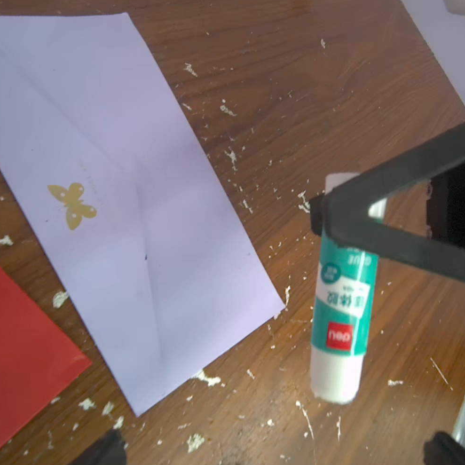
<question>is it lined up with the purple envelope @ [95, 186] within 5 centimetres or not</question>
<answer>no</answer>
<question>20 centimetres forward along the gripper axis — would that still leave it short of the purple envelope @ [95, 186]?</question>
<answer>no</answer>
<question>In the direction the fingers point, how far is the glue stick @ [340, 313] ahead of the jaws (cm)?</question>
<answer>3.8 centimetres</answer>
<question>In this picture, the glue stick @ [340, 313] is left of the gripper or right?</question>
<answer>right</answer>
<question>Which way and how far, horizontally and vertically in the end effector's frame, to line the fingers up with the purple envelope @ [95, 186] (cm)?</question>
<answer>left 10.2 centimetres, then up 4.0 centimetres</answer>
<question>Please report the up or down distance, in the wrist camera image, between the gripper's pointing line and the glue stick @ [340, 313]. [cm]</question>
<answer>up 1.4 centimetres</answer>
